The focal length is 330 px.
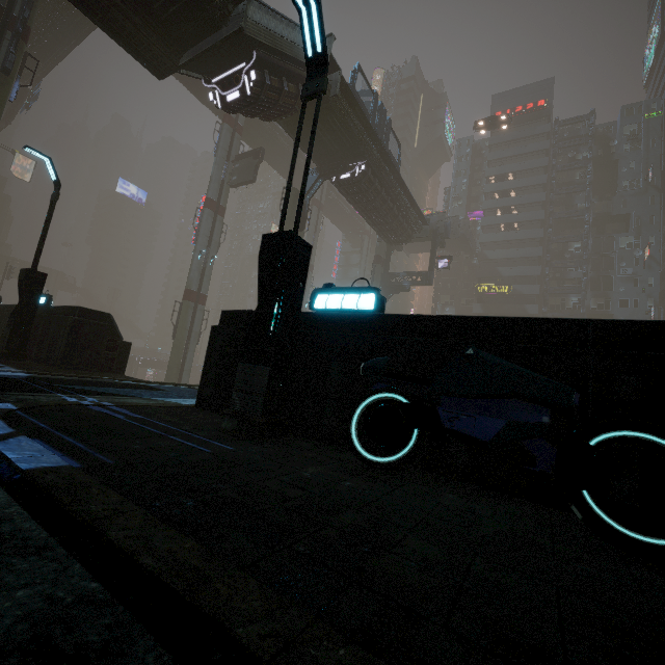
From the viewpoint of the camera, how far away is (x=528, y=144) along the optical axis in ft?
178

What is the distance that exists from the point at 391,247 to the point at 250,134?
22.3 m

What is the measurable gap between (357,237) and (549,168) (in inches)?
1308

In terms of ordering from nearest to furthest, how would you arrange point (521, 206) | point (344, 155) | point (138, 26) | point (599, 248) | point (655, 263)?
point (138, 26)
point (344, 155)
point (655, 263)
point (599, 248)
point (521, 206)

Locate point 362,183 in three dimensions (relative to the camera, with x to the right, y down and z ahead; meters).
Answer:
(2.25, -11.34, 25.30)

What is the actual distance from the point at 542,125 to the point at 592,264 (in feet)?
79.7

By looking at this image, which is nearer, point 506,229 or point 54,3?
point 54,3

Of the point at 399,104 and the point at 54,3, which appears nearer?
the point at 54,3

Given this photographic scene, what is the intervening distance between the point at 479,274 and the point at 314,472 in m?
57.2

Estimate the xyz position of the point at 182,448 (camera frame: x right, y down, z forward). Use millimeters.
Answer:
(-1550, 1196, 3434)

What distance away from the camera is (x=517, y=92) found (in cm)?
5688

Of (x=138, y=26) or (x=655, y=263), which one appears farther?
(x=655, y=263)

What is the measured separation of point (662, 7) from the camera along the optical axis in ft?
174

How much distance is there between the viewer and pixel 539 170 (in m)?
52.8

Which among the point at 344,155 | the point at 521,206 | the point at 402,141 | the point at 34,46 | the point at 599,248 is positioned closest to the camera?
the point at 344,155

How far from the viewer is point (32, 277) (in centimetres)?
1090

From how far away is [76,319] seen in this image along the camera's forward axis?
1034 cm

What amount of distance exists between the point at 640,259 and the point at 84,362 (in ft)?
206

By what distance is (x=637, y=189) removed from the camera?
47969 mm

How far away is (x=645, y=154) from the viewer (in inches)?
1902

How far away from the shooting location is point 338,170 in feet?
80.3

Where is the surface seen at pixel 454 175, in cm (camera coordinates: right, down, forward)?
(2257, -2910, 6147)

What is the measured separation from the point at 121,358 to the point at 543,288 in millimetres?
56523
